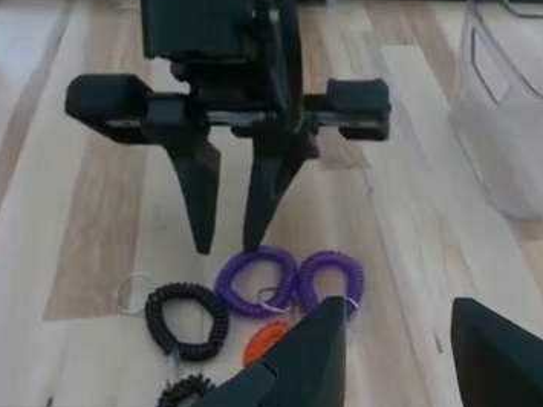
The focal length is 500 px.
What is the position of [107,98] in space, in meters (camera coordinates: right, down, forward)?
(-0.086, -0.056, 0.287)

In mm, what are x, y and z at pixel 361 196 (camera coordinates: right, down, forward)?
(67, -5, 364)

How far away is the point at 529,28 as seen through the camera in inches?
21.43

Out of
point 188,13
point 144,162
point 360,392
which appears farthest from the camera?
point 144,162

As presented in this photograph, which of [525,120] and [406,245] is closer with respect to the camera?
[525,120]

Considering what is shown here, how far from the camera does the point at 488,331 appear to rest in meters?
0.080

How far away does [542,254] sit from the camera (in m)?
0.323

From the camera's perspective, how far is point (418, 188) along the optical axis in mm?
369

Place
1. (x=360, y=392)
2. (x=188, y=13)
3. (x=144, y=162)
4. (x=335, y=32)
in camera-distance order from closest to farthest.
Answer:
(x=188, y=13) < (x=360, y=392) < (x=144, y=162) < (x=335, y=32)

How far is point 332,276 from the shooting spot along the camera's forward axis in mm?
316

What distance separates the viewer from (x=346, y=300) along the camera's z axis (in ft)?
0.987

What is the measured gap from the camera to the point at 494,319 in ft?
0.282

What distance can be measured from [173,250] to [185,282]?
2.7 cm

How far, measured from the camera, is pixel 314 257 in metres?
0.320

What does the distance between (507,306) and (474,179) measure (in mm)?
117

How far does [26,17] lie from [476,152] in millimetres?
444

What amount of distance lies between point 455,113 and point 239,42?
0.266 m

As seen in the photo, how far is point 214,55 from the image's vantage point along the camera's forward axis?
238 mm

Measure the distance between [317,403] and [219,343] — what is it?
223mm

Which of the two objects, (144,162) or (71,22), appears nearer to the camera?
(144,162)

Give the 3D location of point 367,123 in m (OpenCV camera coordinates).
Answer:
(0.054, -0.045, 0.275)

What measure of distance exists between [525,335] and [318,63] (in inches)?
17.09
